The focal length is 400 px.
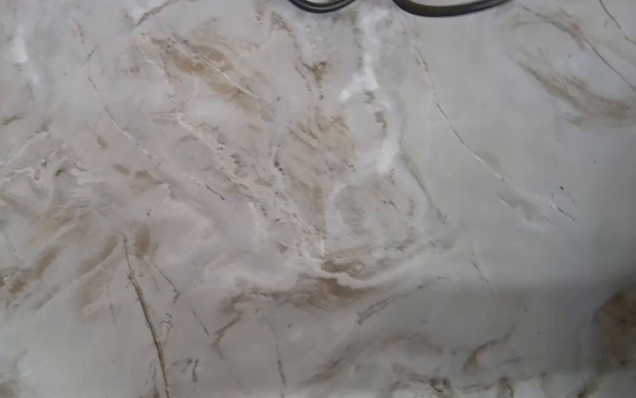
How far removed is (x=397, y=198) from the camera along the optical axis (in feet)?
0.820

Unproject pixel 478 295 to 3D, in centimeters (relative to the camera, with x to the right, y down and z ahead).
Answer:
(8.5, 5.2, 24.8)

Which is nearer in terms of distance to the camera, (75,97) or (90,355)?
(90,355)

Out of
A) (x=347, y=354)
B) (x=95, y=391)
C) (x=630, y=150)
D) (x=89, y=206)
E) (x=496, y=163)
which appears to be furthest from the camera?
(x=630, y=150)

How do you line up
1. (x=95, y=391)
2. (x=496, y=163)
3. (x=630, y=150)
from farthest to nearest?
(x=630, y=150)
(x=496, y=163)
(x=95, y=391)

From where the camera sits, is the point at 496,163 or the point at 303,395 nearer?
the point at 303,395

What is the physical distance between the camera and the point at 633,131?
0.310 meters

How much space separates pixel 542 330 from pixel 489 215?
0.065 metres

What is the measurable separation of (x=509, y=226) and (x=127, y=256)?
216 mm

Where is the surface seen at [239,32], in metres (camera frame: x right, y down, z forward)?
(-0.049, -0.091, 0.250)

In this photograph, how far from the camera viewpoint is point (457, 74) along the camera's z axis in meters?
0.285

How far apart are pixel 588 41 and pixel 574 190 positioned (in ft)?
0.308

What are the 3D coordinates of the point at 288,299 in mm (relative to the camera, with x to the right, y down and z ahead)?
(-16, 51, 214)

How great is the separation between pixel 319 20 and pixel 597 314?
223 millimetres

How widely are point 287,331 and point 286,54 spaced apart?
0.497ft

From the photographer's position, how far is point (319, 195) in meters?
0.236

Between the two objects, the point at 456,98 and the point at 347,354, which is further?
the point at 456,98

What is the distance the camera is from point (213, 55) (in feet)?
0.789

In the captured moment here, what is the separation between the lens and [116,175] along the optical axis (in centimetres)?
20.3

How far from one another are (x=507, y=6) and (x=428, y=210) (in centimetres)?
13.9

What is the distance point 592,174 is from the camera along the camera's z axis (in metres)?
0.293

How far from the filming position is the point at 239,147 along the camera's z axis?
0.753 feet

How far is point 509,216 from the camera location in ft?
0.880
